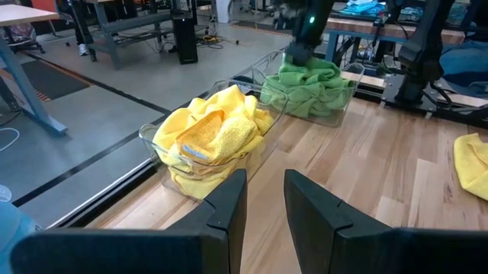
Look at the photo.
In relation to the green towel at [314, 86], is the yellow towel at [470, 148] right or left in the image?
Answer:
Right
Is the green towel at [314, 86] narrow enough to fit between fingers that open to 400 millimeters? True or false?
Answer:
True
Moving the yellow towel at [470, 148] horizontally to reach the wider basket at [200, 171]: right or left?
Answer:
Left
To head to the green towel at [314, 86], should the wider basket at [200, 171] move down or up in the image?
Answer:
Up
The green towel at [314, 86] won't move. To reach it, does the yellow towel at [470, 148] go up or down in the image?
Answer:
Up
hey, quick one: if someone slid the wider basket at [200, 171] over to the green towel at [314, 86], would it be getting closer to the camera or farther from it?
Answer:
Farther
